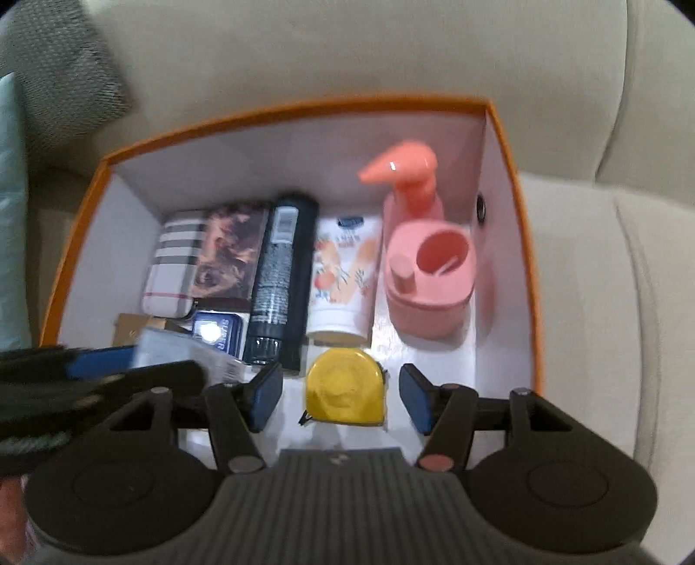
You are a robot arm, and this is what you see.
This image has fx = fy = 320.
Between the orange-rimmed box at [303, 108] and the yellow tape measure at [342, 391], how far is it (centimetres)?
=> Approximately 18.1 centimetres
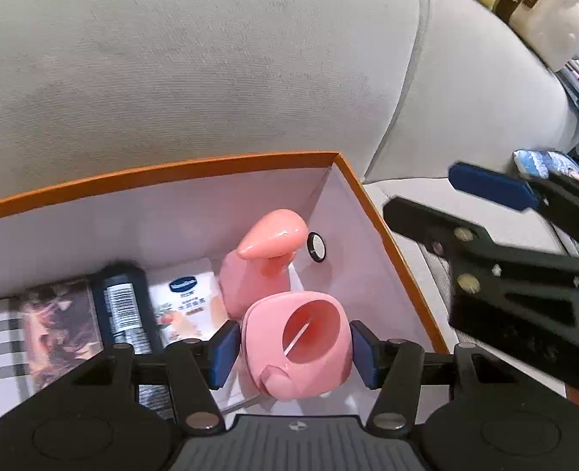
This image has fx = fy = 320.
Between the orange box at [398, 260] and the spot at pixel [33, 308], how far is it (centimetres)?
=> Approximately 22.7 centimetres
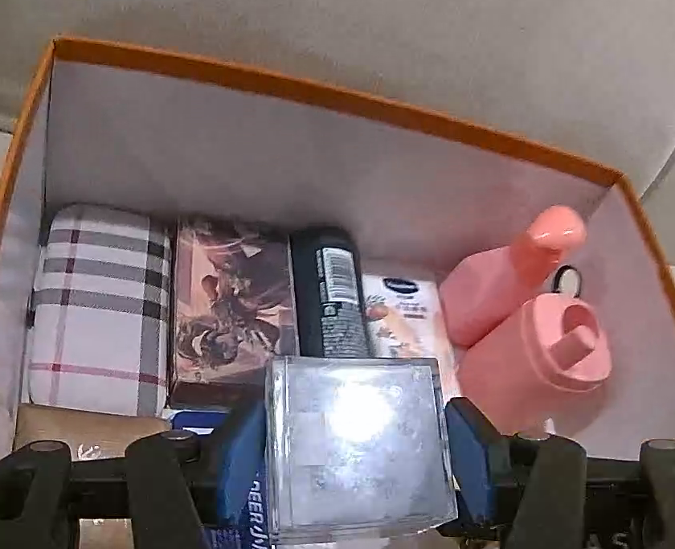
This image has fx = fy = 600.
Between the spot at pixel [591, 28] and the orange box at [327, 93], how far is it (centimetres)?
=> Approximately 24.0 centimetres
